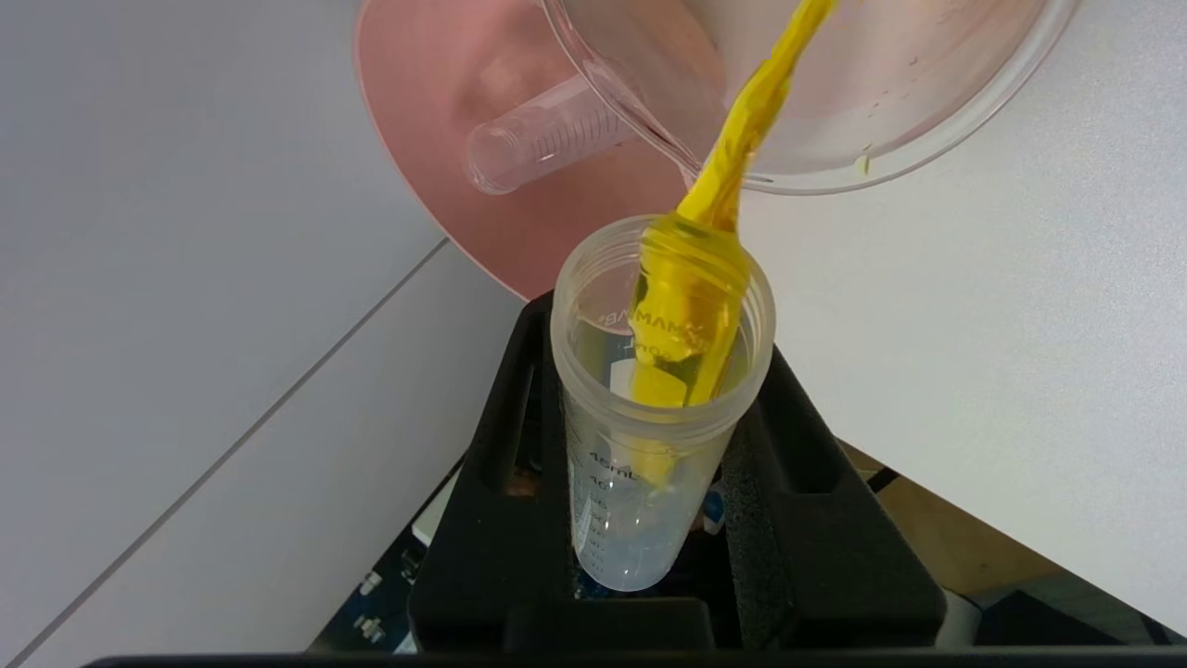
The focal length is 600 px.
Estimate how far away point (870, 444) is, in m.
0.34
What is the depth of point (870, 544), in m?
0.07
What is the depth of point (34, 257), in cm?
21.9
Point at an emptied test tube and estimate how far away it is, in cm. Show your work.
Pixel: (562, 126)
Opposite edges: (526, 102), (558, 169)
Apparent size = sqrt((558 - 526)**2 + (169 - 102)**2) = 74 px
True size ~ 2.9 cm
Depth = focal length * true size / apparent size = 600 * 2.9 / 74 = 23.5 cm
